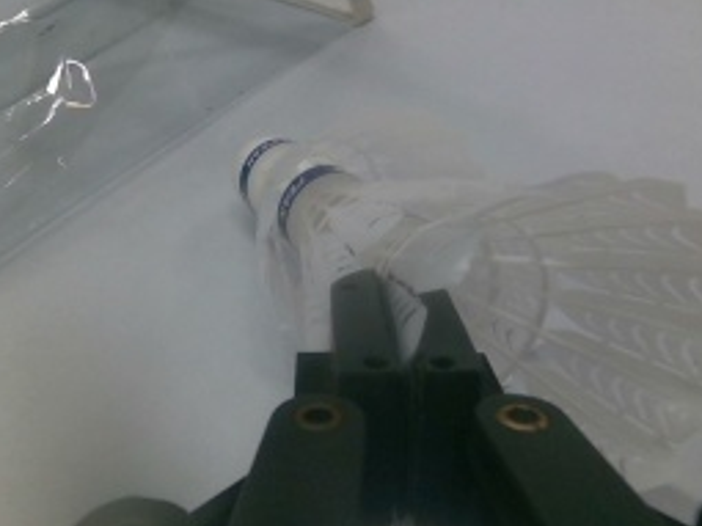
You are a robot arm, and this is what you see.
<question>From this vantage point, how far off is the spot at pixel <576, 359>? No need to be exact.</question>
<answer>The spot at pixel <576, 359> sits about 0.13 meters away.</answer>
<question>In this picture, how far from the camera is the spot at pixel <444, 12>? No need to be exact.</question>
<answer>Looks like 0.27 meters.</answer>
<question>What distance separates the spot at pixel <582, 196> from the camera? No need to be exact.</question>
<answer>0.15 meters or so.</answer>
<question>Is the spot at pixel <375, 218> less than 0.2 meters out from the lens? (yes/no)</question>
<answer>Yes</answer>
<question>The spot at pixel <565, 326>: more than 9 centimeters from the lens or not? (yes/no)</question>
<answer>Yes</answer>
